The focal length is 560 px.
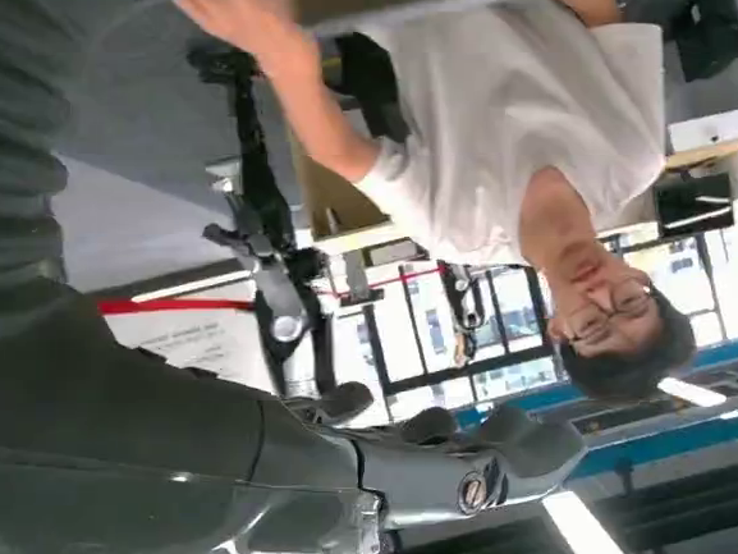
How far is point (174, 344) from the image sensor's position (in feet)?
26.402

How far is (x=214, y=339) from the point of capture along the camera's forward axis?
800.7cm

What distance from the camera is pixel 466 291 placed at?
4256mm

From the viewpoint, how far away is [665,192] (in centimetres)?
284.0

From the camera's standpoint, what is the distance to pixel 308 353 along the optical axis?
6.135 feet

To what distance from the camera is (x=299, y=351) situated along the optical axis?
1839 mm

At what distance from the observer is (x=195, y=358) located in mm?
8021

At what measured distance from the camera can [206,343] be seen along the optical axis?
8.014 m

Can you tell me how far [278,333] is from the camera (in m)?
1.813
